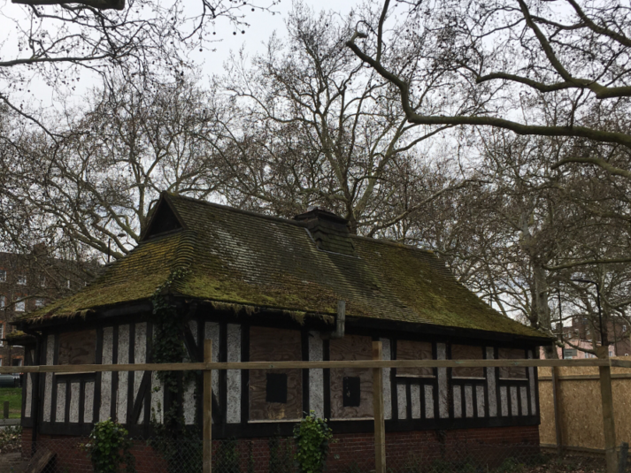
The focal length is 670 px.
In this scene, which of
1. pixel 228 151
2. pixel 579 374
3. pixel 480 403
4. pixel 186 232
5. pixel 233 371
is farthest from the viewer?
pixel 228 151

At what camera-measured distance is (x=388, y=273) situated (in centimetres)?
1703

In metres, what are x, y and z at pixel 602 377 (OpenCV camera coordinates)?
(3.39, 1.69, 8.14)

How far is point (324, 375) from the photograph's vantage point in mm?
12373

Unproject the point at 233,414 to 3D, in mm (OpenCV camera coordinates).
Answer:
(-1366, 2954, 10866)

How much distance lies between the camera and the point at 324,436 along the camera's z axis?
7785mm

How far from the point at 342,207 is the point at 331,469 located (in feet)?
60.4

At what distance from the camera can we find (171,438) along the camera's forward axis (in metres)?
9.97

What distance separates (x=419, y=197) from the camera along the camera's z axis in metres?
29.1

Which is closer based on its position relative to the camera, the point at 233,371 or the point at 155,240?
the point at 233,371

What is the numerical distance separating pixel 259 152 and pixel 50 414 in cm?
1807

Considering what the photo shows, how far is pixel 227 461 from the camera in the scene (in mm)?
10211

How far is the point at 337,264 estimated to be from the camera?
51.9ft

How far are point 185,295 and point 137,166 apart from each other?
58.8ft

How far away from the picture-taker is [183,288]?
34.1 feet

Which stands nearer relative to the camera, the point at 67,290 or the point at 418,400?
the point at 418,400

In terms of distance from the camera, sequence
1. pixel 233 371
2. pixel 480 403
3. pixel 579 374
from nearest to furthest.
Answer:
pixel 233 371 → pixel 480 403 → pixel 579 374

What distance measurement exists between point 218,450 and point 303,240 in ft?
22.1

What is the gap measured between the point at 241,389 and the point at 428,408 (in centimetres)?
489

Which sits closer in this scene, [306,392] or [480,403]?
[306,392]

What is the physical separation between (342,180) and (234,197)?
5863 mm

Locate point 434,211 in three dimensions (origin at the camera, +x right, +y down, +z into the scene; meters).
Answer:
(5.08, -1.04, 29.12)

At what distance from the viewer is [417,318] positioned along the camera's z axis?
14317mm
